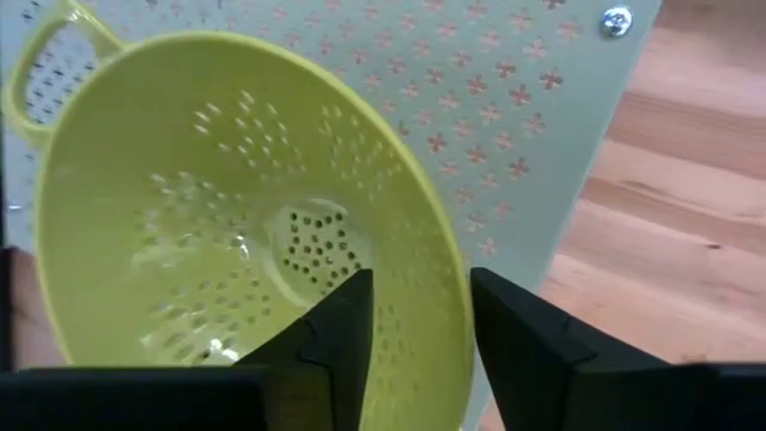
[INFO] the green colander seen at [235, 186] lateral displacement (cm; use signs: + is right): -7.4
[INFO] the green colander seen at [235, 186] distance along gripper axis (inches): 2.3
